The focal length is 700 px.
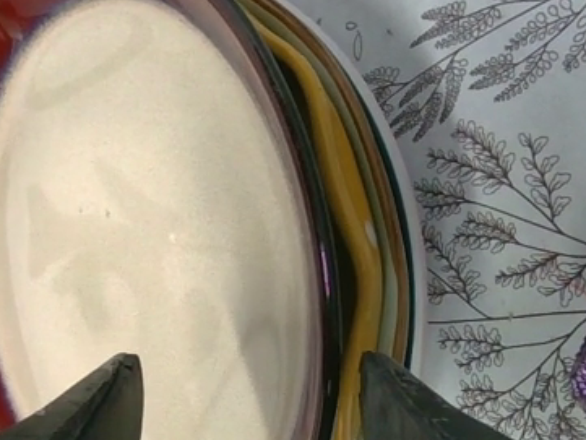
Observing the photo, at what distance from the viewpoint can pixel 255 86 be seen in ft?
0.52

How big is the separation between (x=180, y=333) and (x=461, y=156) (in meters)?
0.09

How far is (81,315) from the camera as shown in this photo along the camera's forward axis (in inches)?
8.86

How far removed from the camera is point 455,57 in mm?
195

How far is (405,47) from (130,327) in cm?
11.3

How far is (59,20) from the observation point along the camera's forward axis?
0.22 metres

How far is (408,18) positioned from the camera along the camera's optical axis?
203 millimetres

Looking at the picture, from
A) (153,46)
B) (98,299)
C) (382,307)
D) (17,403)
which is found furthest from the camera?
(17,403)

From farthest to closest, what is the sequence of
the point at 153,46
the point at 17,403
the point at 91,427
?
1. the point at 17,403
2. the point at 153,46
3. the point at 91,427

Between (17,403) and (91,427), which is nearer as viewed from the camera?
(91,427)

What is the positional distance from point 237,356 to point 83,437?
82 mm

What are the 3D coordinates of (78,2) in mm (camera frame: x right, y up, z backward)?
(-64, 64, -210)

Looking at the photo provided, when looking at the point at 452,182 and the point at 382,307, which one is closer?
the point at 382,307

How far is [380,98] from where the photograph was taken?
0.689ft

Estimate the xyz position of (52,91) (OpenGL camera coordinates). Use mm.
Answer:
(-78, 41, -227)

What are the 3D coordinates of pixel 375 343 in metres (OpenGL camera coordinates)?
(0.019, -0.028, -0.161)

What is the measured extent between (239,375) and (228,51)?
0.261 ft

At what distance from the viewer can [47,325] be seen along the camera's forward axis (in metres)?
0.24

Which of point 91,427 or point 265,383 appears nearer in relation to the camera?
point 91,427

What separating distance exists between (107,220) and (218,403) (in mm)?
67

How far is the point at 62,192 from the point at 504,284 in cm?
14.0

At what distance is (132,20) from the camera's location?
7.73 inches

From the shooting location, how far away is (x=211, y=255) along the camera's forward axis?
18.1 cm
